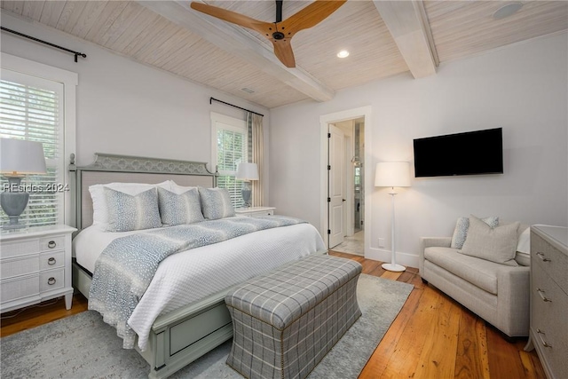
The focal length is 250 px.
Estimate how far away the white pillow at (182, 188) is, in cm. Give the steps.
Edges: (167, 181), (197, 189)
True size: about 39.8 cm
Apparent size = sqrt((197 - 167)^2 + (189 - 181)^2) = 31 px
Distance = focal length * true size / apparent size = 250 * 39.8 / 31 = 321.0 cm
